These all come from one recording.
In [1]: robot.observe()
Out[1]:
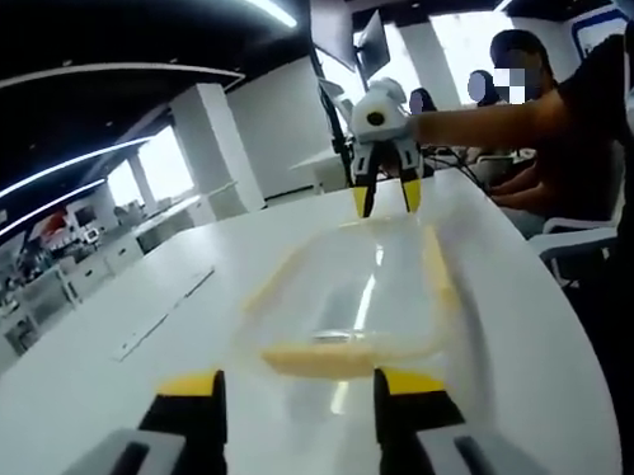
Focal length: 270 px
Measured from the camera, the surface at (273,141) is 5.21 metres away.
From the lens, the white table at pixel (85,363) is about 0.31 metres away.
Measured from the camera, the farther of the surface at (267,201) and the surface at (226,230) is the surface at (267,201).
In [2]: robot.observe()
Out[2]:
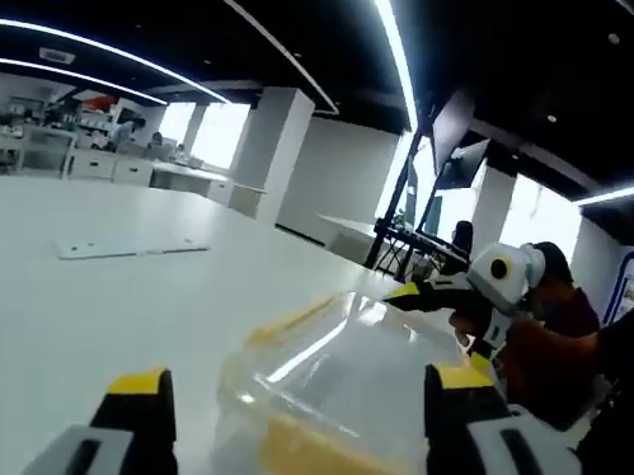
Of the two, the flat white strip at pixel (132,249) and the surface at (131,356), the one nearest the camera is the surface at (131,356).
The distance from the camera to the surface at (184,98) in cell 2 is 5.69 metres.
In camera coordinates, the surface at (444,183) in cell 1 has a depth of 0.61 metres.
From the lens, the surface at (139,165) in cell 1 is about 5.35 metres away.
